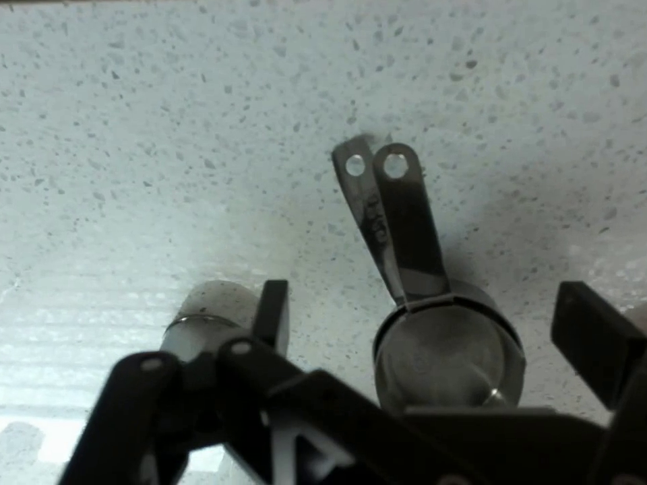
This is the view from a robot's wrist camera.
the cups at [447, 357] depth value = 18.9 cm
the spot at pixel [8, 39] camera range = 18.4 cm
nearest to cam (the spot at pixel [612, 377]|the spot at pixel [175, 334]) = the spot at pixel [612, 377]
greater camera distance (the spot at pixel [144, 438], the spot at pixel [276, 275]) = the spot at pixel [276, 275]
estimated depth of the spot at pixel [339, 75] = 17.9 cm
